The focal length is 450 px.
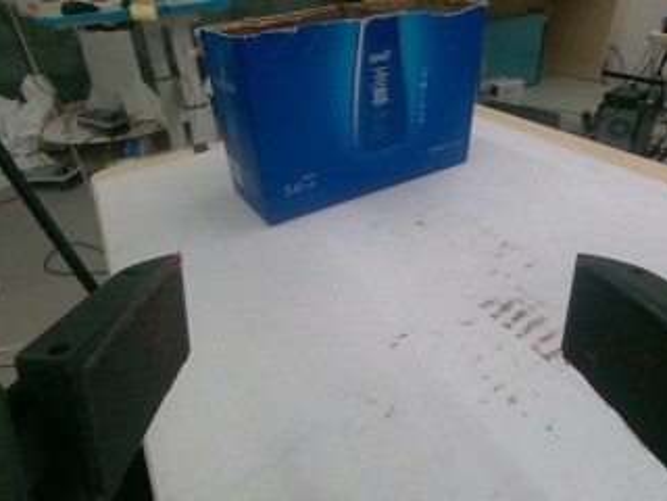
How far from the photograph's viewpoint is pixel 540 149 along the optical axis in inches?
19.96

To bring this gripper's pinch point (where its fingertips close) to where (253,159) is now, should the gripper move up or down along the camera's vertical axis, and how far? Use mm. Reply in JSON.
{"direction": "up", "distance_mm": 87}

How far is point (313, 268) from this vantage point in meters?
0.360

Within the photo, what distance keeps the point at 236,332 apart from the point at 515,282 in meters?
0.199

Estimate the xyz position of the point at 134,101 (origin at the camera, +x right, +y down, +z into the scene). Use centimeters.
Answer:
(-125.1, -93.7, 283.9)

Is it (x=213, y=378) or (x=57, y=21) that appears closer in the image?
(x=213, y=378)

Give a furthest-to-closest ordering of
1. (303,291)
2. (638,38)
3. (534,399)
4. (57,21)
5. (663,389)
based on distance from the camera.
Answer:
(638,38) → (57,21) → (303,291) → (534,399) → (663,389)

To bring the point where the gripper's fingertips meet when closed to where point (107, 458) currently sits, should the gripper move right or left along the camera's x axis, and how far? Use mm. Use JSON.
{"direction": "left", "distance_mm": 42}

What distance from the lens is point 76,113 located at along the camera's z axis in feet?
9.736

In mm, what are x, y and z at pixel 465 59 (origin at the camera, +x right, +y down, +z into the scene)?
(129, -186, 440)

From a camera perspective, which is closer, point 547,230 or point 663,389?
point 663,389

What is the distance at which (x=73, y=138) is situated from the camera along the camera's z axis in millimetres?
2731

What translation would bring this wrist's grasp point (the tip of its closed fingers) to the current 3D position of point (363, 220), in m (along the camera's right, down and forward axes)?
(0.018, -0.034, 0.302)

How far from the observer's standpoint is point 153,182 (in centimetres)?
54.1

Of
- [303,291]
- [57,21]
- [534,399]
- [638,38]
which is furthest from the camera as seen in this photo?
[638,38]

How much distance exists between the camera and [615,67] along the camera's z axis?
102.37 inches

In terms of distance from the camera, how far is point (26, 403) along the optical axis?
0.202 feet

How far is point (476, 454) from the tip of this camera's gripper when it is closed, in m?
0.154

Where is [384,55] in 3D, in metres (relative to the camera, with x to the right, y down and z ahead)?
(0.045, -0.173, 0.401)

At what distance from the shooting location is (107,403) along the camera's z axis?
0.066 m

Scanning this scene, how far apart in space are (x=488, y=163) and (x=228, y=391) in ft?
1.201

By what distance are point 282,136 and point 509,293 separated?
0.224 meters

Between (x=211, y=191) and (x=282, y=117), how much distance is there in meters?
0.158

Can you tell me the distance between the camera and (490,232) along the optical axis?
1.238 feet

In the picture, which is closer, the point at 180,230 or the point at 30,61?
the point at 180,230

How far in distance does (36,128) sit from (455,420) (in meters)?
3.413

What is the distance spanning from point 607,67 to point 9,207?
350.5 centimetres
